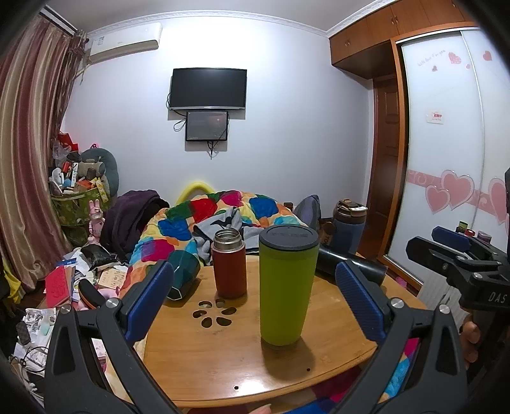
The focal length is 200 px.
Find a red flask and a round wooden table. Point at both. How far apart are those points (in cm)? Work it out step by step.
Red flask: at (229, 264), depth ≈ 32.1 cm
Round wooden table: at (229, 360), depth ≈ 21.0 cm
Difference in the image plane ≈ 11.7 cm
Depth difference = 32.1 - 21.0 = 11.1 cm
Total distance = √(difference in the image plane² + depth difference²) = √(11.7² + 11.1²) = 16.1 cm
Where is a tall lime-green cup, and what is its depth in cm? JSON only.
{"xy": [285, 287], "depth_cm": 18.9}
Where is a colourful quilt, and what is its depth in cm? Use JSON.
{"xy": [198, 223], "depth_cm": 83.3}
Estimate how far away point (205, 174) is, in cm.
192.0
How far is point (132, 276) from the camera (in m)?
0.552
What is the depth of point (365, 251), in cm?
194.7
